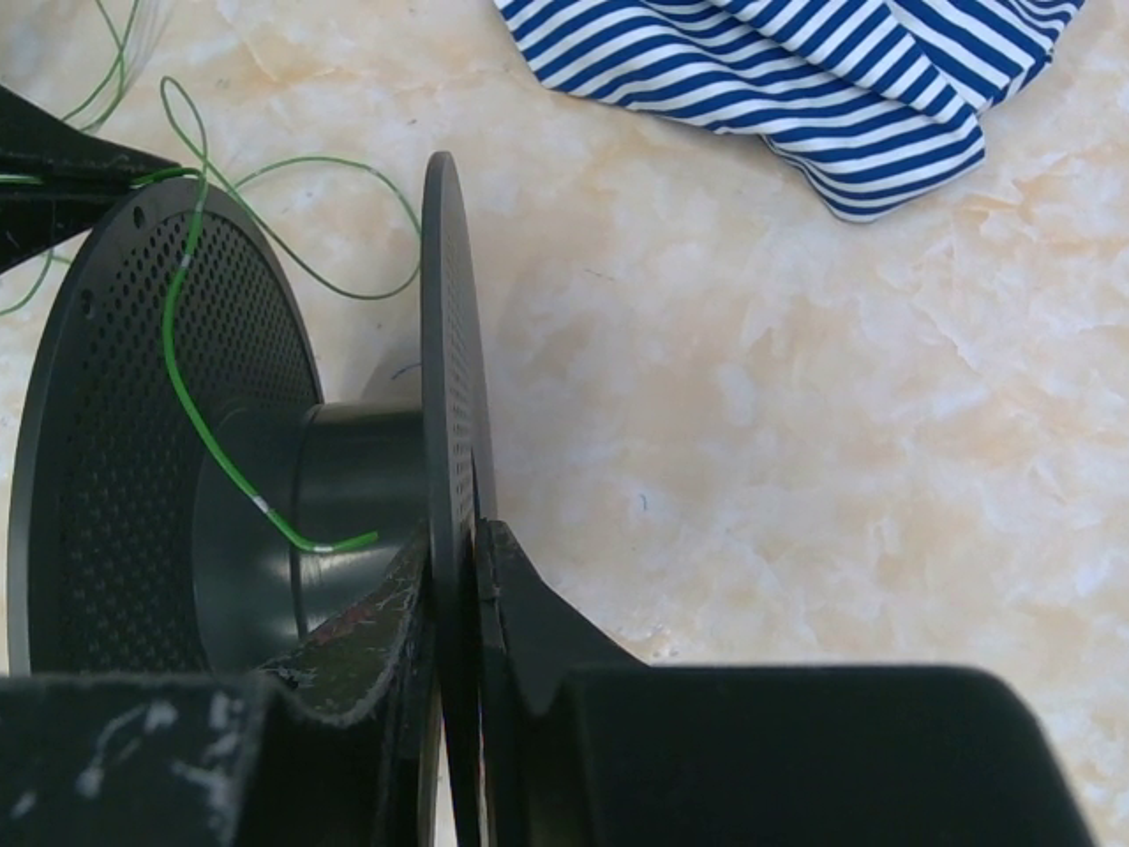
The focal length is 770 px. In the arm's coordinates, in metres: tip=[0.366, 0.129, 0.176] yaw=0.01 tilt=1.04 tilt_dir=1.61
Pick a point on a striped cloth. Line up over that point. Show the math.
Striped cloth: pixel (861, 80)
Where the gripper would land: (490, 548)
Gap right in the image ≈ 0.138 m
Gap up in the image ≈ 0.169 m
Image right, in the arm's axes = (cos(yaw), sin(yaw)) = (cos(0.01), sin(0.01)) = (1.000, 0.010)
Image up, in the arm's axes = (-sin(yaw), cos(yaw)) = (-0.010, 1.000)
Move = gap right × image right + gap up × image up = 0.138 × (1.000, 0.010) + 0.169 × (-0.010, 1.000) = (0.136, 0.170) m
New position = tip + move = (0.366, 0.129) + (0.136, 0.170) = (0.502, 0.299) m
Distance to move = √(0.136² + 0.170²) = 0.218 m
Lined up already (within 0.02 m)? 0.218 ≥ 0.02, so no
